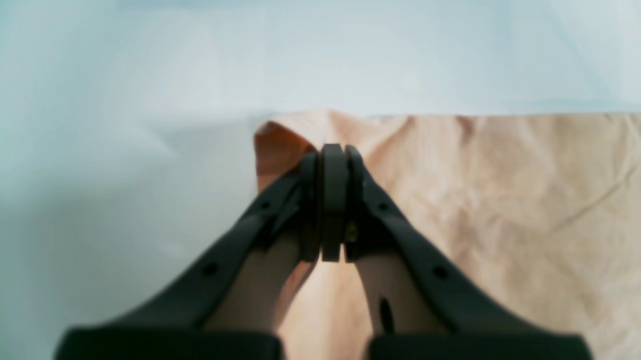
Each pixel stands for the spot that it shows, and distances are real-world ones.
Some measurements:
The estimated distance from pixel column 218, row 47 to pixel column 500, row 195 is 17.9 cm.
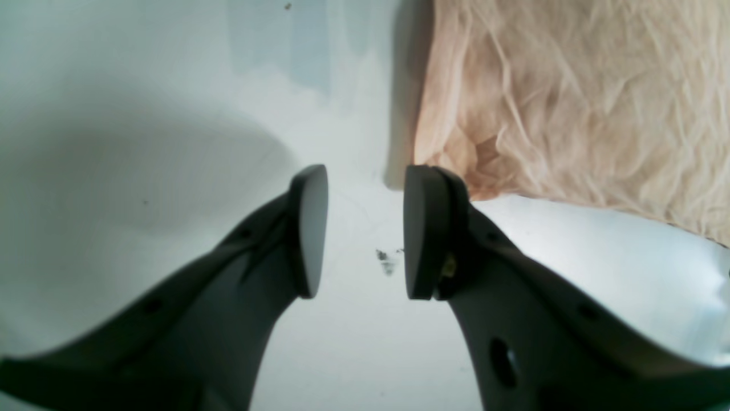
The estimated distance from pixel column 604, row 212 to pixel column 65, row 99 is 28.4 cm.
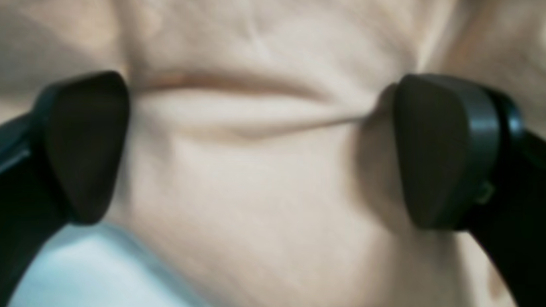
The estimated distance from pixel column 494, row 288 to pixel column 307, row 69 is 7.3 cm.
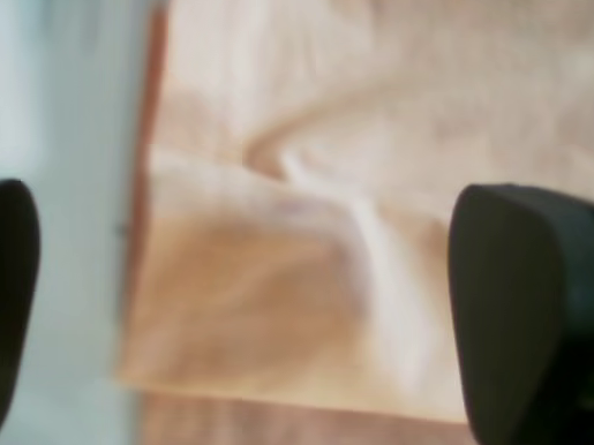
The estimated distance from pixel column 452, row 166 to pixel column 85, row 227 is 8.9 cm.
